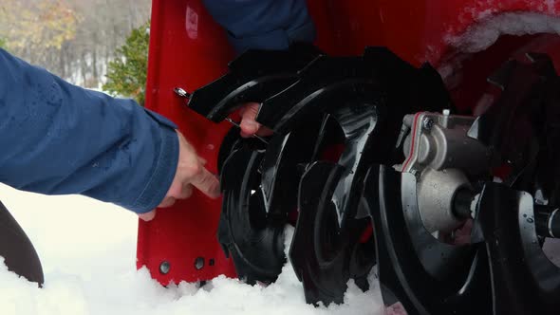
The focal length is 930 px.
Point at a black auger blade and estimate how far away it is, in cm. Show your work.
Position in the image: (262, 198)
Opposite edges: (241, 278), (279, 136)
Size in pixels = sqrt((279 - 241)^2 + (278 - 136)^2) = 147 px
Real size ≈ 21.1 cm
Depth = focal length * real size / size in pixels = 930 * 21.1 / 147 = 133.5 cm
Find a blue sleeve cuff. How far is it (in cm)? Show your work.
Position in the image: (159, 171)
Opposite edges: (145, 212), (174, 124)
Size in pixels = sqrt((174 - 145)^2 + (212 - 124)^2) = 93 px
Real size ≈ 12.5 cm
Depth = focal length * real size / size in pixels = 930 * 12.5 / 93 = 125.0 cm
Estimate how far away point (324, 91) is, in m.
1.224
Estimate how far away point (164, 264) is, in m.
1.382
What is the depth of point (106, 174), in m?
1.217
